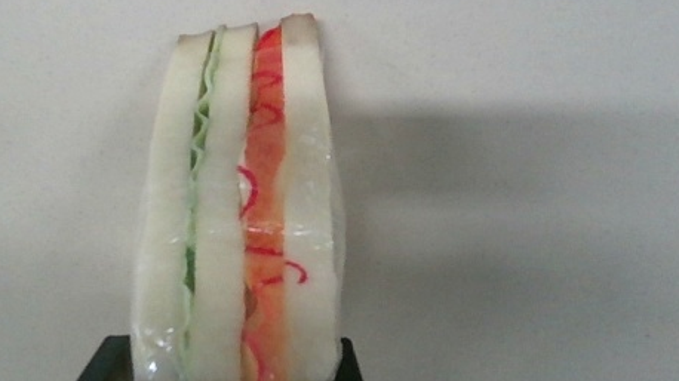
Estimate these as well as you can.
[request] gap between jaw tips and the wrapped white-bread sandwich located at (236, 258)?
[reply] 0.044 m
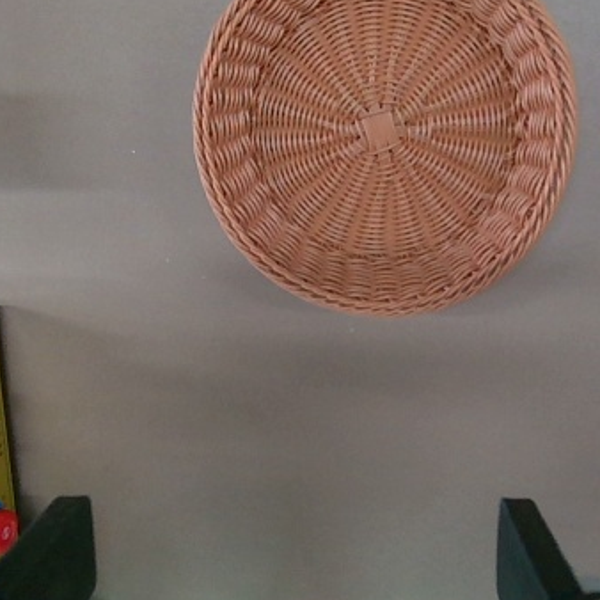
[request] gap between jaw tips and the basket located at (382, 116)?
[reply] 0.446 m
